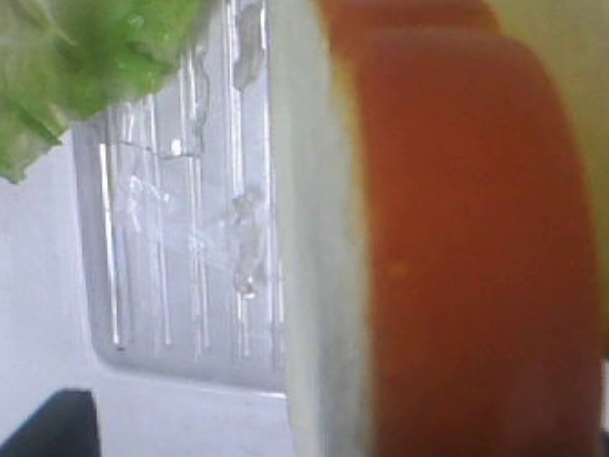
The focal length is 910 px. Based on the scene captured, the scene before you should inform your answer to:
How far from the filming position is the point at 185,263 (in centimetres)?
23.0

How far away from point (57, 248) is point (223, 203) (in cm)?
5.1

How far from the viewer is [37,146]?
0.207 metres

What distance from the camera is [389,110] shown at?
0.076 m

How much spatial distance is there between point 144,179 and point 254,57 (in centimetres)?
4.3

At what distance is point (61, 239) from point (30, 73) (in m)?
0.054

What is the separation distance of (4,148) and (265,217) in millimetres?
62

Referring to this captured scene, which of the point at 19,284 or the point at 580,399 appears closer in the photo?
the point at 580,399

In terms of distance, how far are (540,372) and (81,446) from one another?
2.38 inches

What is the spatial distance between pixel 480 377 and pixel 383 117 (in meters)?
0.022

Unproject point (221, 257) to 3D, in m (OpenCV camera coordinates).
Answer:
(-0.021, 0.007, 0.226)

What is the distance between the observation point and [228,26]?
0.206 meters

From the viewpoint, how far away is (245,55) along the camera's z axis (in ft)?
0.680

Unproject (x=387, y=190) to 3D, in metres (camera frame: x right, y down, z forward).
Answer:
(0.007, -0.003, 0.073)

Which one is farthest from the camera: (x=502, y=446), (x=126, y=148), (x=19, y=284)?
(x=19, y=284)

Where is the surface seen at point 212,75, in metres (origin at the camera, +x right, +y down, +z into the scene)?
(-0.021, -0.036, 0.211)

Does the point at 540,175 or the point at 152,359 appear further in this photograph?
the point at 152,359

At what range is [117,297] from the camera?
0.239 metres

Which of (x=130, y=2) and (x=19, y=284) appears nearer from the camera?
(x=130, y=2)

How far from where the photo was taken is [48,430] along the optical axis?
102 mm

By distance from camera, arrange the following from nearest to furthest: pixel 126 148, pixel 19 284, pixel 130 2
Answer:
pixel 130 2 → pixel 126 148 → pixel 19 284

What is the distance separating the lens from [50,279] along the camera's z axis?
244 millimetres

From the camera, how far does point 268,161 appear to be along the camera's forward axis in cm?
21.4
